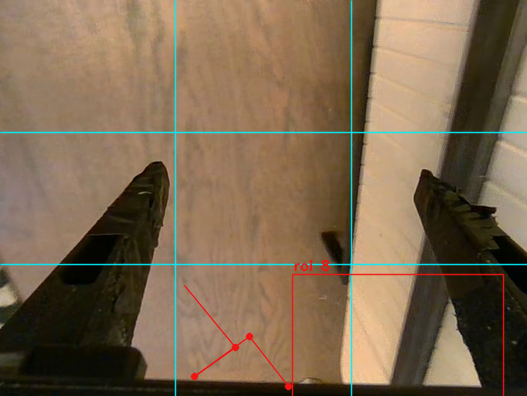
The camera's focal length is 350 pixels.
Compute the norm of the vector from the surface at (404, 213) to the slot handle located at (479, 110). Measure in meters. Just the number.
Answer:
0.114
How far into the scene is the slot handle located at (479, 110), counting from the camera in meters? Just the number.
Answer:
0.166
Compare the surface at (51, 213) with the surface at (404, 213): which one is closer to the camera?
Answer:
surface at (404, 213)
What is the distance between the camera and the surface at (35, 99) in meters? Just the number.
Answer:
0.386
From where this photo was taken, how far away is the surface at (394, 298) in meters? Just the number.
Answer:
0.301
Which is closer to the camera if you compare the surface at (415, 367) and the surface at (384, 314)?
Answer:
surface at (415, 367)
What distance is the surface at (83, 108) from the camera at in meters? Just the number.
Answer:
0.403
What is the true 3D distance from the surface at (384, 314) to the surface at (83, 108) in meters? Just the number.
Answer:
0.390
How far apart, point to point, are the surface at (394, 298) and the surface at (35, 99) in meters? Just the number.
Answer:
0.422
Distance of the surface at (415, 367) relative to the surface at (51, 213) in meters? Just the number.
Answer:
0.434
